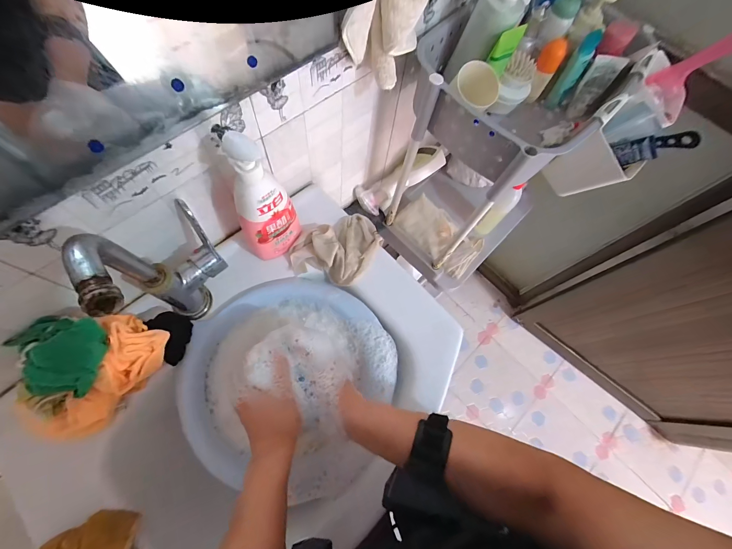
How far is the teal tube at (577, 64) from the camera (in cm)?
56.0
